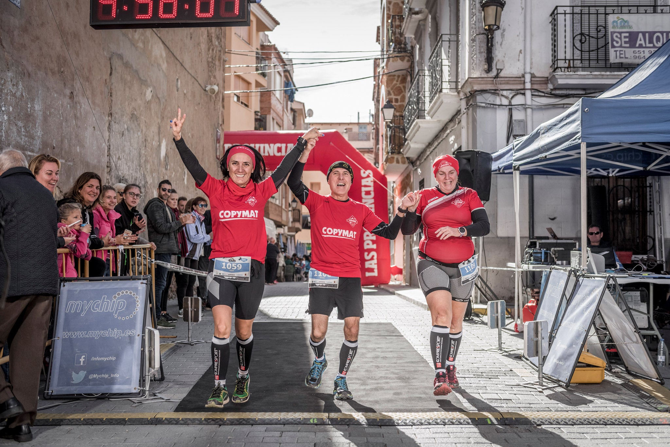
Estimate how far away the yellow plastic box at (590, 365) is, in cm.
576.6
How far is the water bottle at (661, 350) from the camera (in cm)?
662.9
